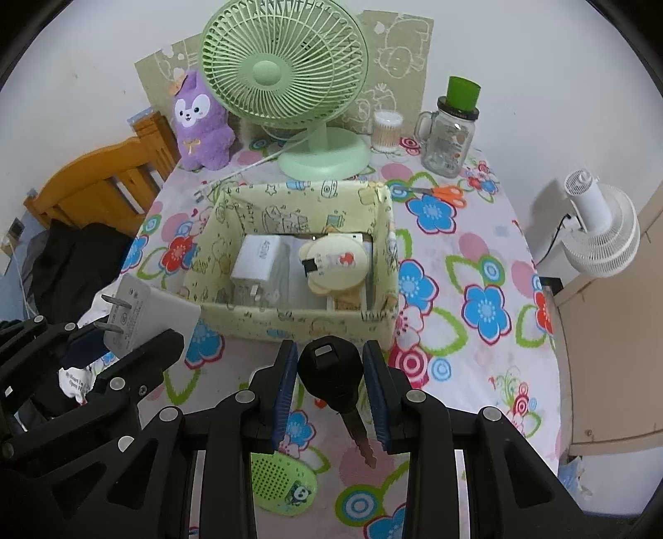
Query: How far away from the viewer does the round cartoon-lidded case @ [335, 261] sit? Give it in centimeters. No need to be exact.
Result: 29
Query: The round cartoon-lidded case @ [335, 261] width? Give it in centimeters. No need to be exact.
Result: 7
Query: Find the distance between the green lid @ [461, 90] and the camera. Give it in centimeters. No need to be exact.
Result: 26
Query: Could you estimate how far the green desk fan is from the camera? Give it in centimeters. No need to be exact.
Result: 20
